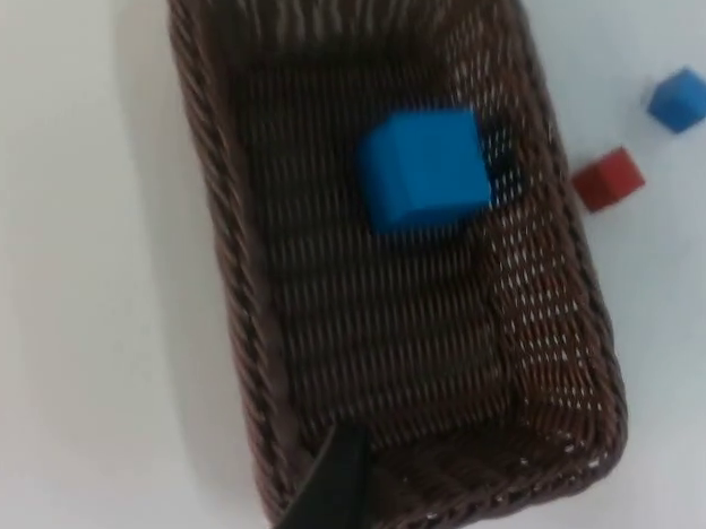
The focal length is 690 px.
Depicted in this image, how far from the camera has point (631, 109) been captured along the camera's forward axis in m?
0.494

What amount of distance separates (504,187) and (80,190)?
0.760 feet

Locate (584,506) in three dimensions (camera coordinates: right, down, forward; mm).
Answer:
(136, 143, 410)

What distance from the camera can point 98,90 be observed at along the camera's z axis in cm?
38.5

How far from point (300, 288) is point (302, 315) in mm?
15

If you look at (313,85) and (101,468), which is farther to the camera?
(313,85)

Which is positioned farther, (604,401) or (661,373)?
(661,373)

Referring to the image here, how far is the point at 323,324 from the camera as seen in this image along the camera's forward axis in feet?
1.253

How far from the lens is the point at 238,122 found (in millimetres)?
395

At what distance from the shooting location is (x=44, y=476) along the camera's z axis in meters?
0.337

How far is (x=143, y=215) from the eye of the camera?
0.377 meters

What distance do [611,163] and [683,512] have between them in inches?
8.69

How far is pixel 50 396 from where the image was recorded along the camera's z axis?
1.132 ft

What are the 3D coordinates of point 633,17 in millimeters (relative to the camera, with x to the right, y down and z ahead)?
(205, -181, 516)

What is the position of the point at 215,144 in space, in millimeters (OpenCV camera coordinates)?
(-64, -56, 326)

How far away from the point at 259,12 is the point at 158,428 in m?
0.223

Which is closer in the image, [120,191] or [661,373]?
[120,191]

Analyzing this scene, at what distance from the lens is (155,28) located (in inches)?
15.84

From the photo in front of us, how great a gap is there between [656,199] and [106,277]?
0.361 m

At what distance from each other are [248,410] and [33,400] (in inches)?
4.55

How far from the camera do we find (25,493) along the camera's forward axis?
1.091 feet
